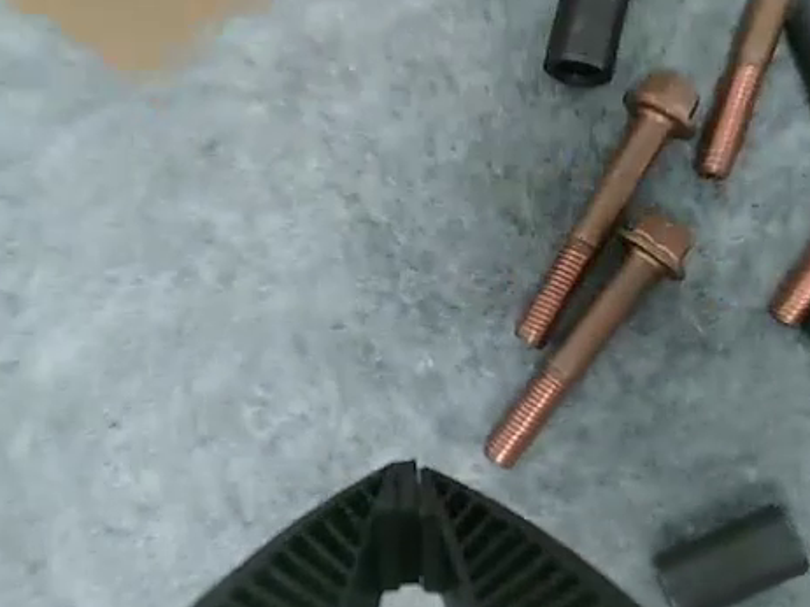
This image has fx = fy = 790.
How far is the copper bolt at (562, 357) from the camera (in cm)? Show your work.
Real size ≈ 7.3 cm
Edge pixels: (488, 441), (681, 225)
Size in pixels = sqrt((681 - 488)^2 + (441 - 225)^2) = 290 px
Distance = focal length * real size / size in pixels = 790 * 7.3 / 290 = 19.9 cm
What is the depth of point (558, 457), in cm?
21.0
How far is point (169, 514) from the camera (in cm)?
22.0
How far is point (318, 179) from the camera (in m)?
0.220
